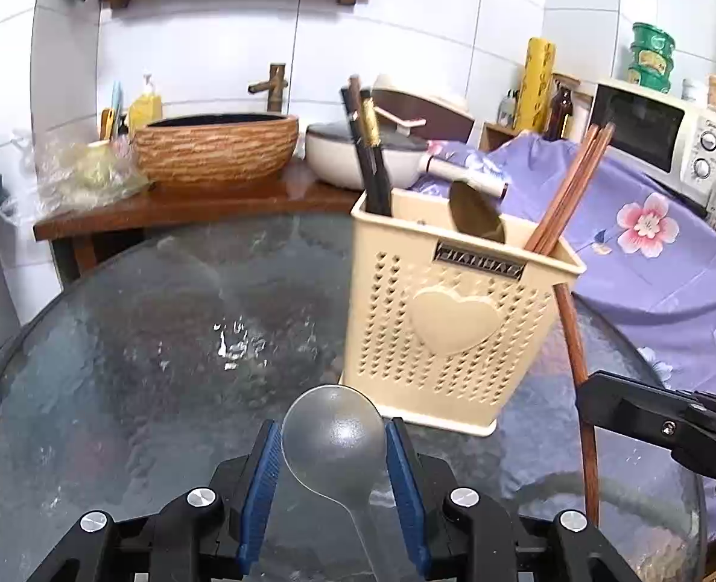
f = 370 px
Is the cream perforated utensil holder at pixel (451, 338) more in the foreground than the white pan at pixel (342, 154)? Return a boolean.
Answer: true
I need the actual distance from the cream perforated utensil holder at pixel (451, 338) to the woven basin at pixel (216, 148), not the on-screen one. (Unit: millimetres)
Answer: 603 millimetres
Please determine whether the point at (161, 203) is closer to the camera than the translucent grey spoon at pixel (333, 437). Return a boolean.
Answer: false
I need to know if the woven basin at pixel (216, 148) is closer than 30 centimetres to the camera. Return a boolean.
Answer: false
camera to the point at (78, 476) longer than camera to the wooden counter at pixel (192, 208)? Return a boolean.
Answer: false
